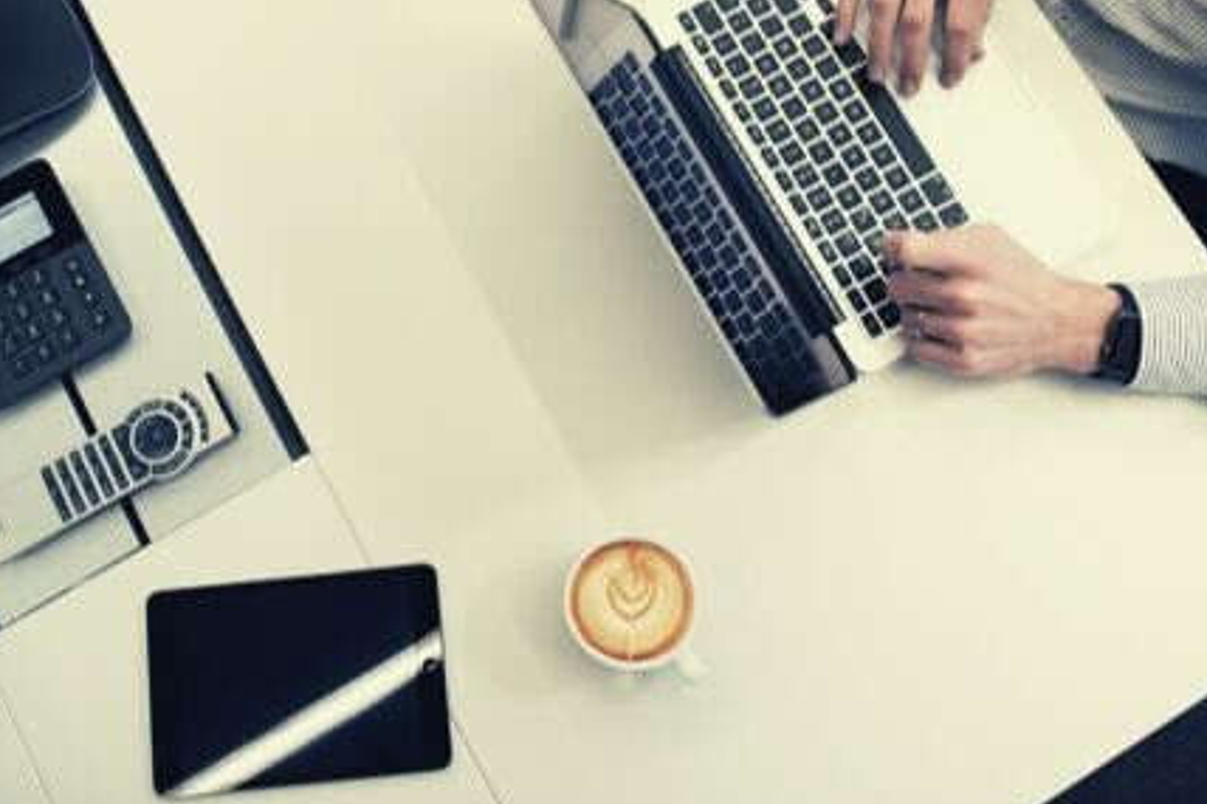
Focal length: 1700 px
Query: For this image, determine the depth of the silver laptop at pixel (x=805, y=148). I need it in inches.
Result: I'd say 49.8 inches.
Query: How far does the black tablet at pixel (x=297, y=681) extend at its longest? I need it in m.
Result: 0.212 metres end to end.
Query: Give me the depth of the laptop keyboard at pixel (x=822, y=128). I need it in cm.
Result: 127.0 centimetres or so.
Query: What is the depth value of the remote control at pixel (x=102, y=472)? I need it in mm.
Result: About 1264 millimetres from the camera.
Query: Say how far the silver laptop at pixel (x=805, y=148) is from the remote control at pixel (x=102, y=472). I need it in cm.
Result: The distance is about 57.5 centimetres.
